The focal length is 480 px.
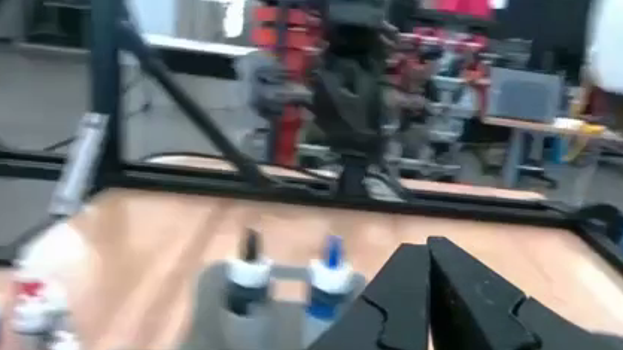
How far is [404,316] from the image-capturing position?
6.8 cm

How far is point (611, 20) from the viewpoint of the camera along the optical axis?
0.933 ft

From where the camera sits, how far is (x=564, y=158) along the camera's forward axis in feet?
11.42

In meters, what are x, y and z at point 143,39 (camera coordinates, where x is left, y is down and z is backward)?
(0.224, -0.184, -0.692)

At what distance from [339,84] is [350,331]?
427mm

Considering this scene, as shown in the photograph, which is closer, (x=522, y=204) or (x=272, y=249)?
(x=272, y=249)

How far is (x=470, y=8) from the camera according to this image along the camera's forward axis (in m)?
2.15

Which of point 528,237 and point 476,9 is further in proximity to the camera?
point 476,9

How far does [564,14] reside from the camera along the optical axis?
4253 millimetres

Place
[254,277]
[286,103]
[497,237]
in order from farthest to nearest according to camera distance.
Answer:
[497,237] > [286,103] > [254,277]

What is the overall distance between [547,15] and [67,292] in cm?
479.3

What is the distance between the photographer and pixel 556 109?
2168 mm

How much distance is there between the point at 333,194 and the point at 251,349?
15.74 inches

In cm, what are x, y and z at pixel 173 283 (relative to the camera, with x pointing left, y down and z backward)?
(13.6, 11.0, -51.0)

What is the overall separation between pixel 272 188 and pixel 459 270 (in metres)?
0.66

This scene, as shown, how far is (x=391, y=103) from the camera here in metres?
0.51

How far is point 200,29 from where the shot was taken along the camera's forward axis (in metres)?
4.79

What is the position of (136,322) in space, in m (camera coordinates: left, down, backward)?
(0.150, 0.129, -0.445)

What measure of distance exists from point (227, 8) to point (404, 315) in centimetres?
497.4

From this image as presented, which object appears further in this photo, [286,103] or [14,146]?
[14,146]

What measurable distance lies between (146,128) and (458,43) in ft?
8.10

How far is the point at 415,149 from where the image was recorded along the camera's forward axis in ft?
7.59

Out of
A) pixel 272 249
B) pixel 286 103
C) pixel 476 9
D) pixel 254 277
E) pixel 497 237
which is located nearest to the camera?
pixel 254 277
